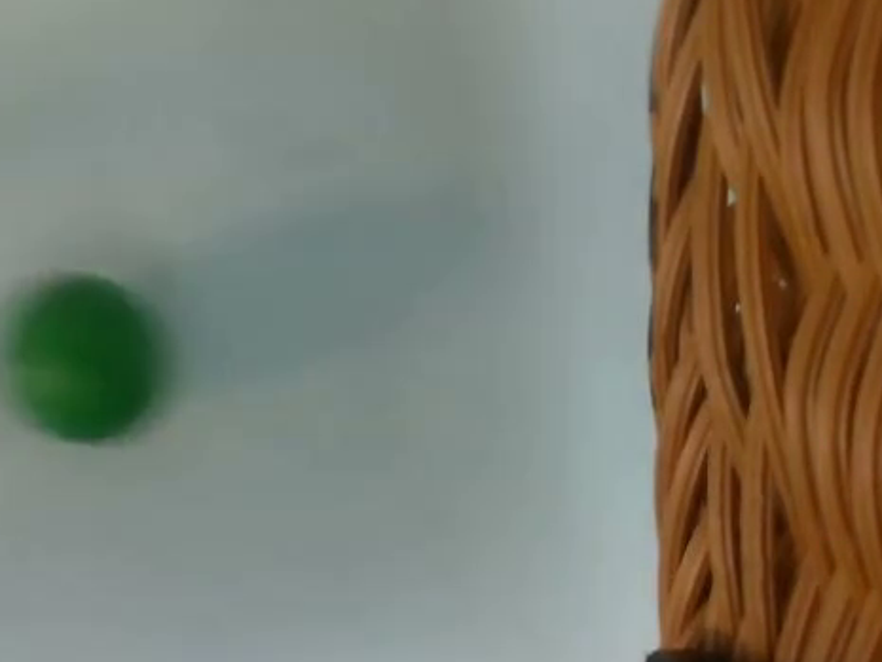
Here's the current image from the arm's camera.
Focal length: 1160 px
<question>How wide is the green ball @ x=86, y=349, for grasping purposes? In cm, please. Format: JSON</question>
<answer>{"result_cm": 4.3}</answer>
<question>Tell me how far into the scene the green ball @ x=86, y=349 sits, measured from the camera. In cm, please. Format: JSON</question>
<answer>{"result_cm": 30.4}</answer>
